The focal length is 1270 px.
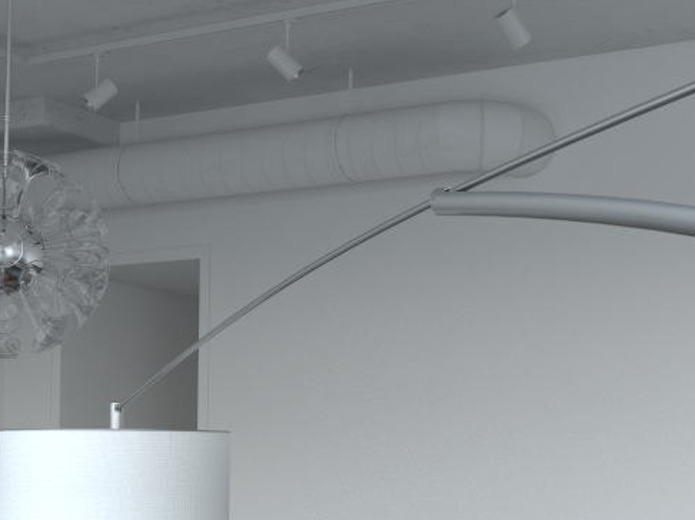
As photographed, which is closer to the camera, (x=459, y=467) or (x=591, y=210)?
(x=591, y=210)

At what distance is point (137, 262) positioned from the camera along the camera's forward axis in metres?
6.95

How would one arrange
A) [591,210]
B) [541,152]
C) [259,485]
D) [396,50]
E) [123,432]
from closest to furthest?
[591,210] → [541,152] → [123,432] → [396,50] → [259,485]

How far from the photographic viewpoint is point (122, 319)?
762 centimetres

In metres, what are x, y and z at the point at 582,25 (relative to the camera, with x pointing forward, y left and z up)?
(5.38, -0.99, 0.98)

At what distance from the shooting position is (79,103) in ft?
22.2

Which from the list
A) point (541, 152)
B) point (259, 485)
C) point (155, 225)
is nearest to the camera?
point (541, 152)

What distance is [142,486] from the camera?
2.23 metres

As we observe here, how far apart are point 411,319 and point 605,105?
1344mm

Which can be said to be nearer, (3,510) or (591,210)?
(591,210)

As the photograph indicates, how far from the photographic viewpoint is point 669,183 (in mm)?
5485

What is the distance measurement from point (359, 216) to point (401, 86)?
2.16 ft

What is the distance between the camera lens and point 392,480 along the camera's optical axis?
5.98 metres

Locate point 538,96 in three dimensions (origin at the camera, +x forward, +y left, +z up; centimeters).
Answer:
(587, -88, 75)

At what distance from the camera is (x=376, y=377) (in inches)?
240

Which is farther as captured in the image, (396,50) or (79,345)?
(79,345)

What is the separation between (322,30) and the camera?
5.54 metres

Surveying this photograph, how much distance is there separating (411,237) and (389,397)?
0.77 metres

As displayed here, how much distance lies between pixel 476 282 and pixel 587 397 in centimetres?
77

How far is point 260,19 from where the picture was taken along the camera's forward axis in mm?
5214

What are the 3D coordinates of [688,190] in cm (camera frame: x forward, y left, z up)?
(544, -147, 30)

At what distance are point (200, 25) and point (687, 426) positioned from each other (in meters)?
2.67

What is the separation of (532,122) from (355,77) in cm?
98
